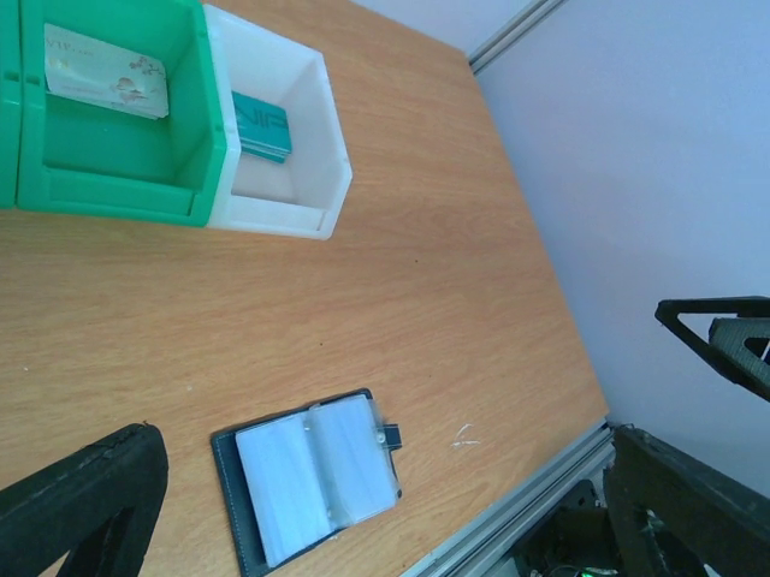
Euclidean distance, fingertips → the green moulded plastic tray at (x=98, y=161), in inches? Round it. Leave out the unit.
14
